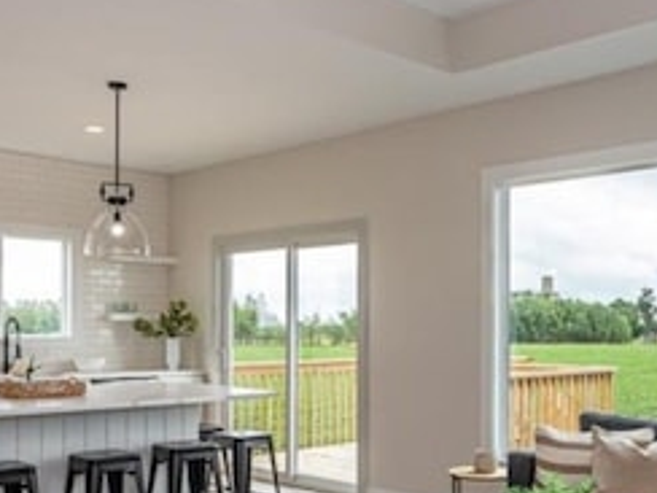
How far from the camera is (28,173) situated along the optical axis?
740cm

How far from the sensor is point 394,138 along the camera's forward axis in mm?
6179

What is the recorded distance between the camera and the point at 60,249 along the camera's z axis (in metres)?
7.64

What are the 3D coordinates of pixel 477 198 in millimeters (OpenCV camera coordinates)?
(1027, -318, 5576)

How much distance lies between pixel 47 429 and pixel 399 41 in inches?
117

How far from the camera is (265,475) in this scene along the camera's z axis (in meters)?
7.13

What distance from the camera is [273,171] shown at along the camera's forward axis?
7.20 m

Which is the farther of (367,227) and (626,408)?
(367,227)

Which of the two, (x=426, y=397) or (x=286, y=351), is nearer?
(x=426, y=397)

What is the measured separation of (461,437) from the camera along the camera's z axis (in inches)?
216

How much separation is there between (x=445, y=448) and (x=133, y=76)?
10.3 feet

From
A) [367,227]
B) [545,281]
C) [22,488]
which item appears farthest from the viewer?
[367,227]

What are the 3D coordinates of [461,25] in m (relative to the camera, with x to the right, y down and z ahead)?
(0.81, -1.30, 4.98)

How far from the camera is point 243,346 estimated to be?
24.6ft

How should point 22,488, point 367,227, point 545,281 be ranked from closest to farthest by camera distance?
1. point 22,488
2. point 545,281
3. point 367,227

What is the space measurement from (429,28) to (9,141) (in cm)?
375

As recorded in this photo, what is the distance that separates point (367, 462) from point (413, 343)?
100 cm

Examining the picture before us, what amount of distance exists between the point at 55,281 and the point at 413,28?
435 centimetres

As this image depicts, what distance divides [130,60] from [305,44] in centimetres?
105

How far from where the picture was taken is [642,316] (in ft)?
15.9

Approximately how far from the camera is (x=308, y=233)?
6.83m

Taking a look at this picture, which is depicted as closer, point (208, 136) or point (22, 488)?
point (22, 488)

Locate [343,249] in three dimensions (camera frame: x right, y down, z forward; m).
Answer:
(0.13, 0.04, 6.58)
